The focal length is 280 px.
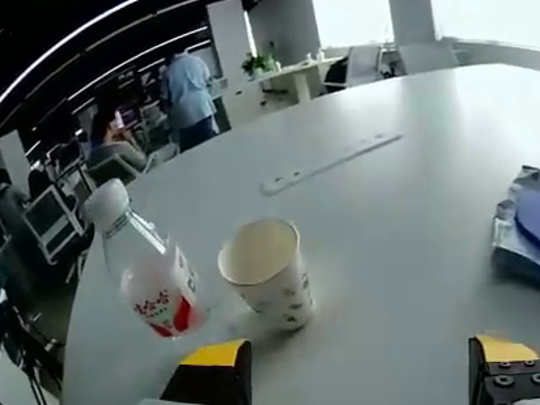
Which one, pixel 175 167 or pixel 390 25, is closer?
pixel 175 167

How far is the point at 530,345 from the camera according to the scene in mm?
118

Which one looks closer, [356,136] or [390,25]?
[356,136]

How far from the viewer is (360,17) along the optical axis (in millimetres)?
2924

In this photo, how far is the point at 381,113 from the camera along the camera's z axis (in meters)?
0.659

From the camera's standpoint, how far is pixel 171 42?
4841 mm

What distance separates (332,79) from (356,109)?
192.3 centimetres

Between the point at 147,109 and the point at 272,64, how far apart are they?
164.7cm

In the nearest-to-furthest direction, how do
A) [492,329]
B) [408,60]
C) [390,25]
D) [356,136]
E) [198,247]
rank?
[492,329], [198,247], [356,136], [408,60], [390,25]

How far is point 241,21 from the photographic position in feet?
15.809

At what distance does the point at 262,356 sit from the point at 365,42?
3.800 metres

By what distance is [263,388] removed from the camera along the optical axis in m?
0.190

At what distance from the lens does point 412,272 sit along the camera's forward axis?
0.757 feet

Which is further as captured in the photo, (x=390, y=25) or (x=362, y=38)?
(x=362, y=38)

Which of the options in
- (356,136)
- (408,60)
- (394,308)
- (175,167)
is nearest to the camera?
(394,308)

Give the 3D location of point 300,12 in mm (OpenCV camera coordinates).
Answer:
(256, -3312, 4011)

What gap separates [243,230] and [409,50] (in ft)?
5.098

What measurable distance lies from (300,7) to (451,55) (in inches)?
146.31

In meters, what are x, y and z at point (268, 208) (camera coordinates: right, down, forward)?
(-0.002, 0.009, 0.420)

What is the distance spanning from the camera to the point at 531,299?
0.477 ft

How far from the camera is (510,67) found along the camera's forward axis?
1.052 meters

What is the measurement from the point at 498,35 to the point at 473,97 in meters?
1.817

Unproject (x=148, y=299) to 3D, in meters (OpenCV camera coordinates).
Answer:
(-0.087, 0.061, 0.168)
